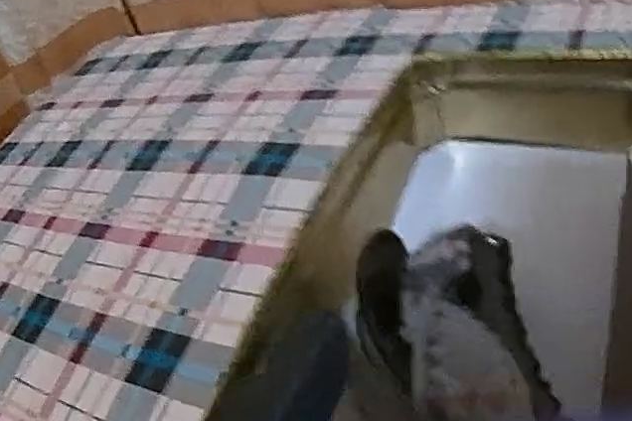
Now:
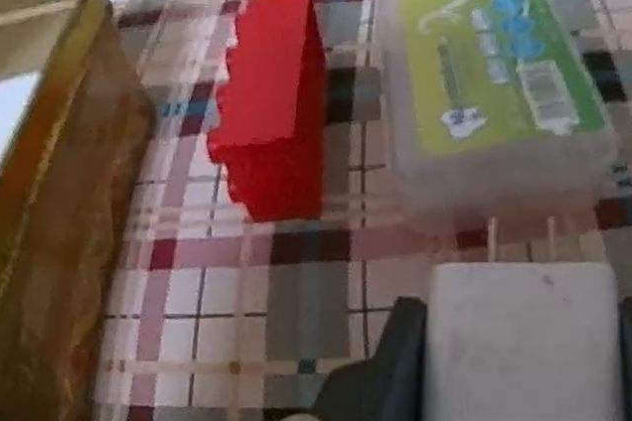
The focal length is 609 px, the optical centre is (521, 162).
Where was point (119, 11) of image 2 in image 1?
out of view
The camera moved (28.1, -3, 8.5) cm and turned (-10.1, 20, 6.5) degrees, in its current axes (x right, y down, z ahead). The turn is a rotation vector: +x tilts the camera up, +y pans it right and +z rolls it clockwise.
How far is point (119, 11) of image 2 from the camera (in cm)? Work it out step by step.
Same point in image 1: out of view, so can't triangulate
Depth by eye ≈ 20.4 cm
